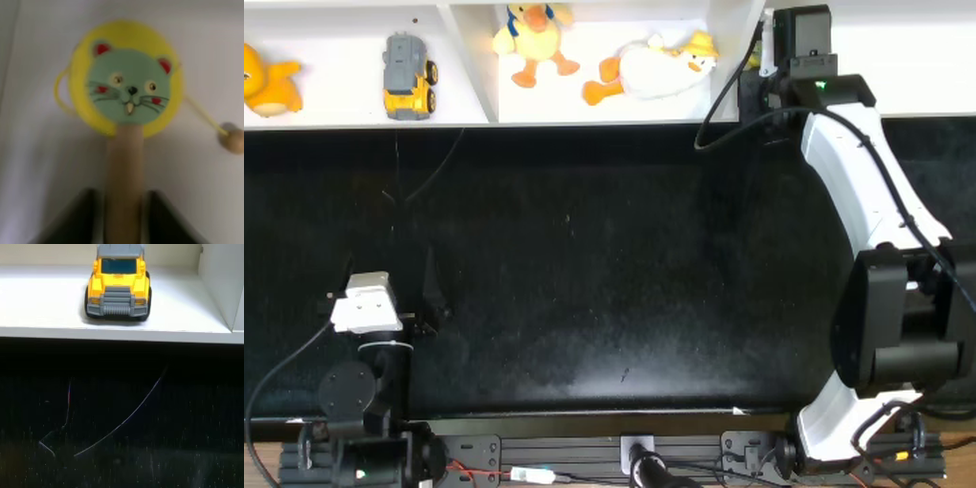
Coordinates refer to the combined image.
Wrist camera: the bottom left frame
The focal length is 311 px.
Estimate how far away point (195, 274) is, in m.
0.42
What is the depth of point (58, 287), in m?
0.39
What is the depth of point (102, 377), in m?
0.39
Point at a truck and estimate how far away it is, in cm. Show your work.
Position in the image: (118, 278)
Endpoints: (92, 273), (149, 277)
Apparent span = sqrt((149 - 92)^2 + (277 - 273)^2) = 57 px
Physical span ≈ 5.4 cm
Distance from the camera = focal length * physical span / apparent span = 311 * 5.4 / 57 = 29.5 cm
